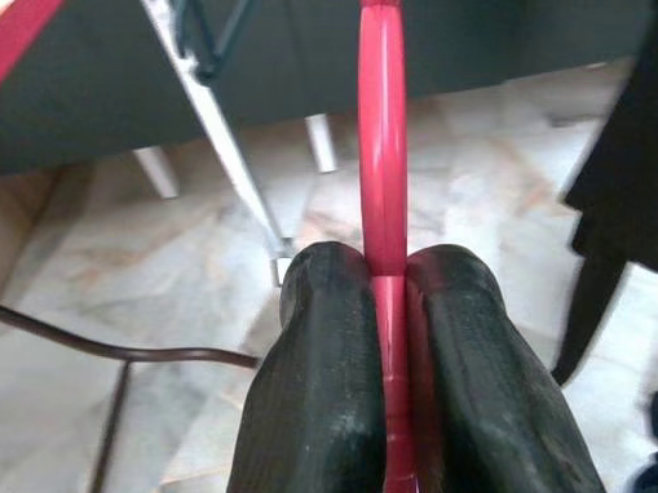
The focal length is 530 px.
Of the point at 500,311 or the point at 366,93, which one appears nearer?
the point at 500,311

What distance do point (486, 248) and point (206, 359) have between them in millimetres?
537

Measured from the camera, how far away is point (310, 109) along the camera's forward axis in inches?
40.23

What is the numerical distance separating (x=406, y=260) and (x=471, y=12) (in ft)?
2.99

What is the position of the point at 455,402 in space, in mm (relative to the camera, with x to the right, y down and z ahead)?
(15, 18, 61)

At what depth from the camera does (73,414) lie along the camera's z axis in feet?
3.14

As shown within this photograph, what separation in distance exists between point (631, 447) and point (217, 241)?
2.763 feet

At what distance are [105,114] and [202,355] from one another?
19.49 inches

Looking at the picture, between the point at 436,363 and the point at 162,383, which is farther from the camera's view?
the point at 162,383

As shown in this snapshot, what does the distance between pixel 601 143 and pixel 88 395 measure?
0.94 m

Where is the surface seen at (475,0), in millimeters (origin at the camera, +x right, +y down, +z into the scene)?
(246, -414, 867)

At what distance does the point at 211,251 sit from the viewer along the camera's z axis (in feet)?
3.75

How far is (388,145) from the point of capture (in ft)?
0.30

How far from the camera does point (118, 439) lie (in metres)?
0.91

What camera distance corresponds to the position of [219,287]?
1.07 m

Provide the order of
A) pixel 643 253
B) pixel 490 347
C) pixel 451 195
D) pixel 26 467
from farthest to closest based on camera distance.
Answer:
pixel 451 195 → pixel 26 467 → pixel 643 253 → pixel 490 347

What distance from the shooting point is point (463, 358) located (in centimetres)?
6.4

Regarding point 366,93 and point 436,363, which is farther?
point 366,93

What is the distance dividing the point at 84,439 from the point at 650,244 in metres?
0.91

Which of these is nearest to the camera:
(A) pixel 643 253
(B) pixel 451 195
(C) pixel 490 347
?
(C) pixel 490 347

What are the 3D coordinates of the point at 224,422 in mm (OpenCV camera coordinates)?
(-171, 290, 883)

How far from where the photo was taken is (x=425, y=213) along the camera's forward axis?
42.00 inches

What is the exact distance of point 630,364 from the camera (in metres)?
0.79
